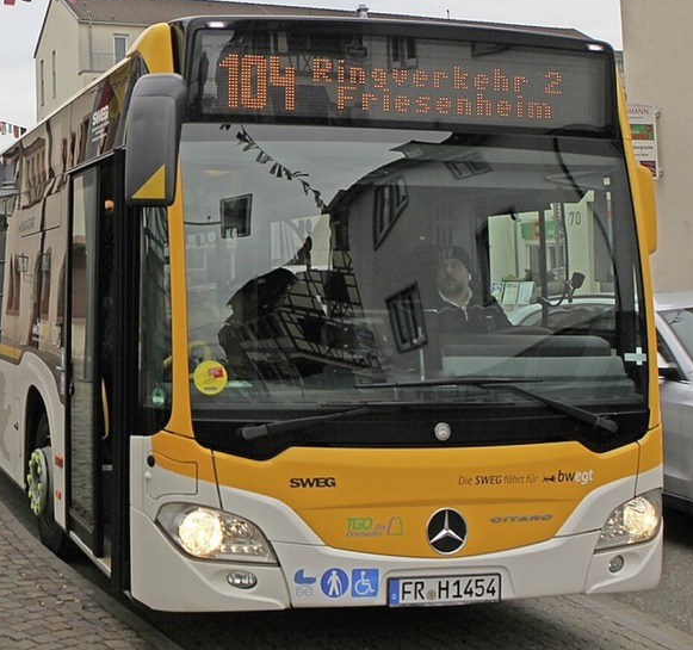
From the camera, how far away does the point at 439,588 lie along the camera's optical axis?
4.82 meters

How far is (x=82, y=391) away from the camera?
5955 millimetres

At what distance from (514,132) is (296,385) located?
61.3 inches

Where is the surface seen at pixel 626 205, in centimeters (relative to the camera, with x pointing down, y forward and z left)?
(-55, 524, -130)

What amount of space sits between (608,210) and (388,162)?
3.59 feet

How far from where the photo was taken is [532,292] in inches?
201

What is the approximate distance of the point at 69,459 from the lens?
6240 millimetres

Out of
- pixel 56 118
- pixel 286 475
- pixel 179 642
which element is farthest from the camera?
pixel 56 118

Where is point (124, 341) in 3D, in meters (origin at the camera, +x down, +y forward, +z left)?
(0.07, 4.95, 0.98)

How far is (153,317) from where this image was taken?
481 cm

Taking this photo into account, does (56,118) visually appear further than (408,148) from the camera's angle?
Yes

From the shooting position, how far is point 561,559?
196 inches

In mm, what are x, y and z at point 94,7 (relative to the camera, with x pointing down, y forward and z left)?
(-13165, 46463, 10443)

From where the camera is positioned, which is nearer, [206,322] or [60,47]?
[206,322]

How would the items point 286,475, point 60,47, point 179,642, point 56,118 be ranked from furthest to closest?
point 60,47 > point 56,118 > point 179,642 > point 286,475

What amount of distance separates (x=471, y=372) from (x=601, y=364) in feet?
2.11

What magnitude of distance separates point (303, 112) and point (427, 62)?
2.07 ft

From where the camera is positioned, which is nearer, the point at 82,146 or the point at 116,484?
the point at 116,484

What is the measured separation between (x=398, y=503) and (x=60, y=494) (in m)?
2.59

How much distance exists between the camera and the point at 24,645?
514 centimetres

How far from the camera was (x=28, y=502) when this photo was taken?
9071 mm

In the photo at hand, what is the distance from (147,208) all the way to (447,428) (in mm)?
1598

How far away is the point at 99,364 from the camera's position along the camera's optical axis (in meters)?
5.61
